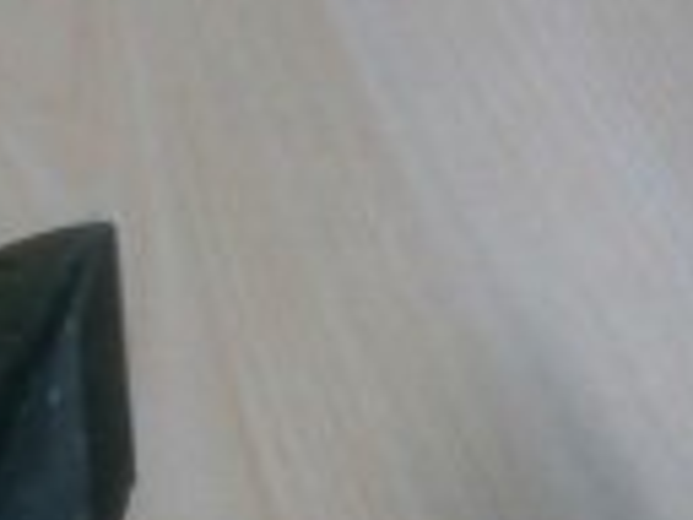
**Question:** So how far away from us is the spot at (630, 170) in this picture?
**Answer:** About 18.0 centimeters from the camera.

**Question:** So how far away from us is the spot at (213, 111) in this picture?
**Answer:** About 19.4 centimeters from the camera.

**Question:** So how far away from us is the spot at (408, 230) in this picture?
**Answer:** About 18.0 centimeters from the camera.

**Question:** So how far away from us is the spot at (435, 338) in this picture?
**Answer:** About 17.1 centimeters from the camera.

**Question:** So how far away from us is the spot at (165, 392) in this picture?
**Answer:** About 17.2 centimeters from the camera.

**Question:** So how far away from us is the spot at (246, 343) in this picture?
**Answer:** About 17.4 centimeters from the camera.

